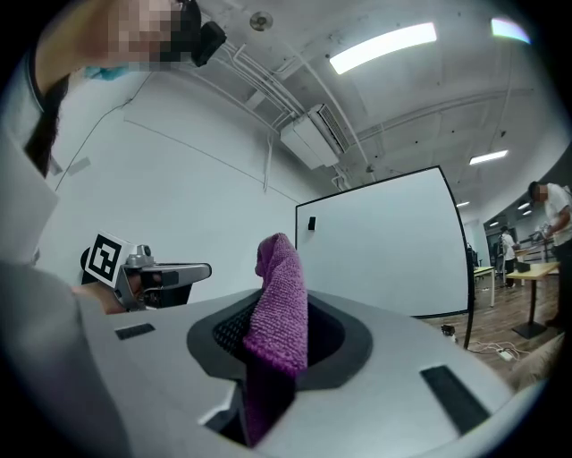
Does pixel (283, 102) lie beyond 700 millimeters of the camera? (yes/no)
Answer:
yes
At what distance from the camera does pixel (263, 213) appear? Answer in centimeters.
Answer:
152.7 centimeters
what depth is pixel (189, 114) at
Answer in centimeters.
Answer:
98.6 centimeters
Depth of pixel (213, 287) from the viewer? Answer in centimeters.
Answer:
95.5 centimeters
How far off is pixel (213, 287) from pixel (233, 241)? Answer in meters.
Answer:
0.443 meters
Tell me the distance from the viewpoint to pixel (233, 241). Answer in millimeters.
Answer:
1191 millimeters
